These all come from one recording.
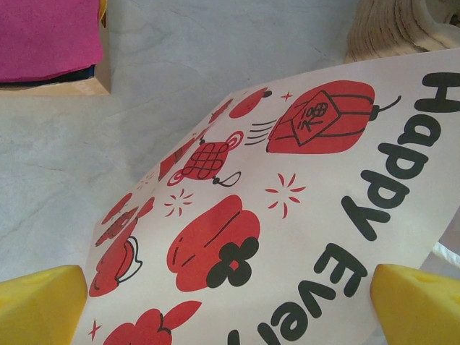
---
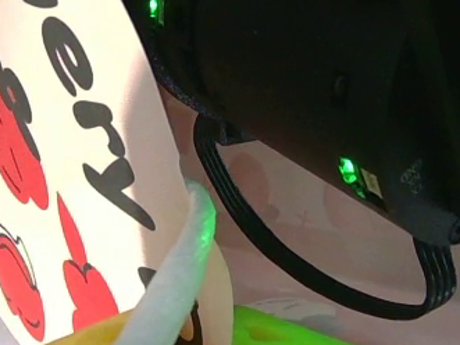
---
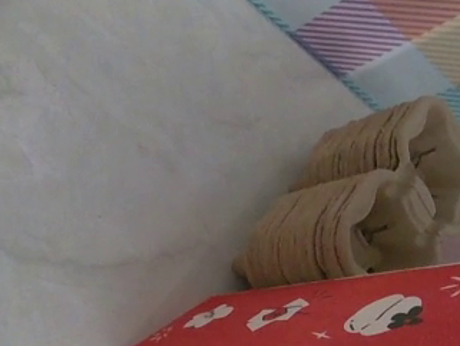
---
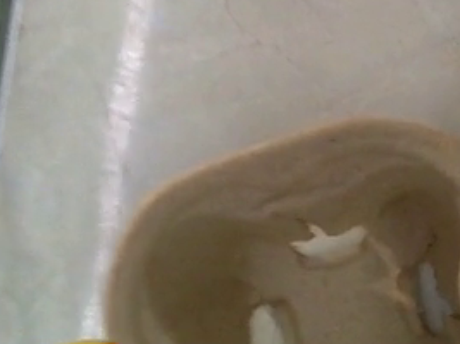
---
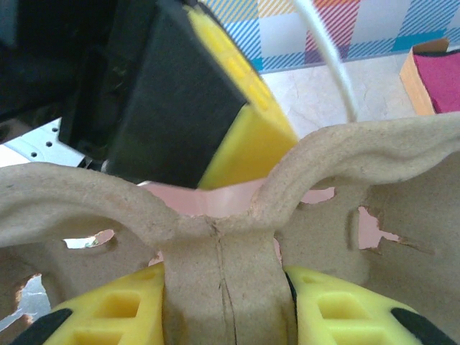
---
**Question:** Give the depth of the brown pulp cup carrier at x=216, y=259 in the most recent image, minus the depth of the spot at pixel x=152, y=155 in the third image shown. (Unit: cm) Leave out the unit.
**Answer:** -40.7

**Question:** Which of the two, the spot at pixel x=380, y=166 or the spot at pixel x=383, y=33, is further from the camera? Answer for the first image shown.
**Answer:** spot at pixel x=383, y=33

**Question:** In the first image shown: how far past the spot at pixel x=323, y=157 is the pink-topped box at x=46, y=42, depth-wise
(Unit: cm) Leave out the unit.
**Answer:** 14.0

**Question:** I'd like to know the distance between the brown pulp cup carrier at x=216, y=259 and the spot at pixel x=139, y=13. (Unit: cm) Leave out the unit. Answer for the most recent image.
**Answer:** 6.6

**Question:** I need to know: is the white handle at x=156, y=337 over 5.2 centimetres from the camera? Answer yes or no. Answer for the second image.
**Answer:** yes

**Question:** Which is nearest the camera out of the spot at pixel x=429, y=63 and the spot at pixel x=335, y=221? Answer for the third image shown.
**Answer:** spot at pixel x=335, y=221

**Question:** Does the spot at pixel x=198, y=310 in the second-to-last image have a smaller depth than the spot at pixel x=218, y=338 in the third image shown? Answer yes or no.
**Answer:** yes

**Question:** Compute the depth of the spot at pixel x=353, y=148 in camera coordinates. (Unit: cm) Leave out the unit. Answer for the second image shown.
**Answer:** 7.8

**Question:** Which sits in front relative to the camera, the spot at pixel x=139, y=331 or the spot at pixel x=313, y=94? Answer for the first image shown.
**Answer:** spot at pixel x=139, y=331

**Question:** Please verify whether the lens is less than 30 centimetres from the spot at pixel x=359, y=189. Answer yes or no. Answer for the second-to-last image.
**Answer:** yes

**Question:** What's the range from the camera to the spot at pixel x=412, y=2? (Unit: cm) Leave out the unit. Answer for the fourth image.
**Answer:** 19.2

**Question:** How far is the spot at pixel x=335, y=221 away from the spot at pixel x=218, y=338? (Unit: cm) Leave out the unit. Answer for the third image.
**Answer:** 11.7

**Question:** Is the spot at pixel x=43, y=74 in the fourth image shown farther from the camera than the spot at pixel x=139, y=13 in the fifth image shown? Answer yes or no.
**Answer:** yes

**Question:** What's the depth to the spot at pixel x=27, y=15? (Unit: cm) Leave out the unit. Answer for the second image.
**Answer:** 11.9

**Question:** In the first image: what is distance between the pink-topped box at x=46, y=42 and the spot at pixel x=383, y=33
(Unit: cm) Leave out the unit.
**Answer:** 33.1

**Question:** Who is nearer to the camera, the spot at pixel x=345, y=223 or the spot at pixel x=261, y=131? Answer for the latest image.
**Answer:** spot at pixel x=261, y=131

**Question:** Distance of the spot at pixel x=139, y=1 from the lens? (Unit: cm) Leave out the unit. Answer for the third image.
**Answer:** 51.0

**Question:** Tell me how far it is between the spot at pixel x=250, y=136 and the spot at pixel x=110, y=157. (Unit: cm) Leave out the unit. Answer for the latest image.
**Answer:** 4.8

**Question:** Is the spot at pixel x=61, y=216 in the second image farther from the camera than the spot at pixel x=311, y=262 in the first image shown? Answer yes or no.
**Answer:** yes

